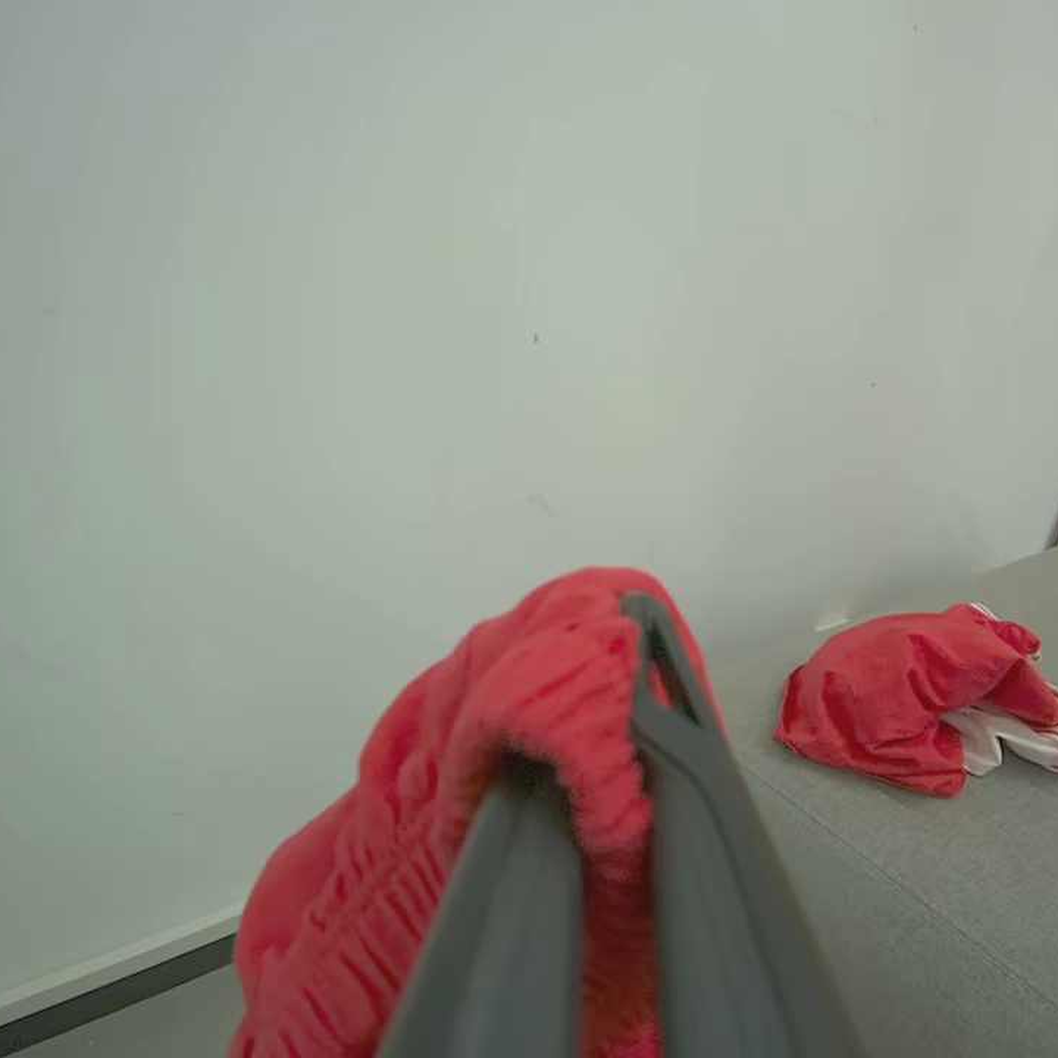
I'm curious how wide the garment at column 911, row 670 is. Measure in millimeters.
129 mm
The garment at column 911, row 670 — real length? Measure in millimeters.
191 mm
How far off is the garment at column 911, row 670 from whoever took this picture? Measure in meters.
0.508 m
